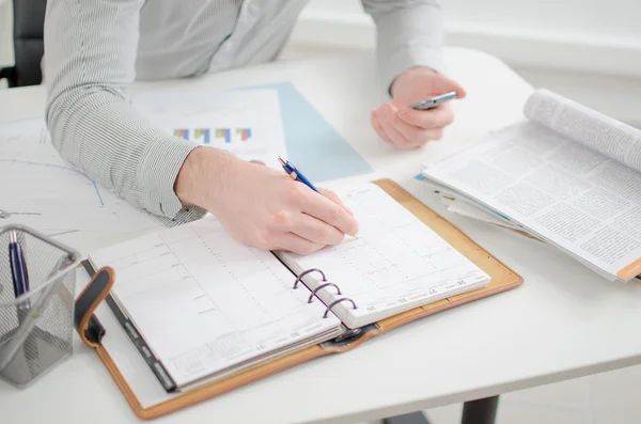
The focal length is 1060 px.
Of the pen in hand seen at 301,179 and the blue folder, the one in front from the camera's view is the pen in hand.
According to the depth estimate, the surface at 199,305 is 1.00 metres from the camera.
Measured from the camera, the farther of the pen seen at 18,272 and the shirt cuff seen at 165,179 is the shirt cuff.
